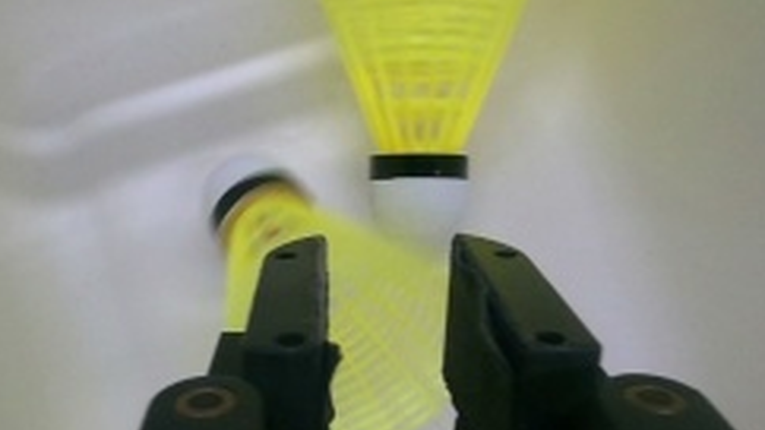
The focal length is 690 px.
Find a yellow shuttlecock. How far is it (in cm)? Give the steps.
Position in the image: (384, 279)
Edge pixels: (228, 161), (432, 415)
Span in pixels = √((432 − 228)² + (415 − 161)²) = 326 px
Real span ≈ 9.4 cm
Distance = focal length × real span / span in pixels = 690 × 9.4 / 326 = 19.9 cm
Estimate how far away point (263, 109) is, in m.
0.201
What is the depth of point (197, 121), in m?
0.199
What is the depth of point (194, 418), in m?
0.076
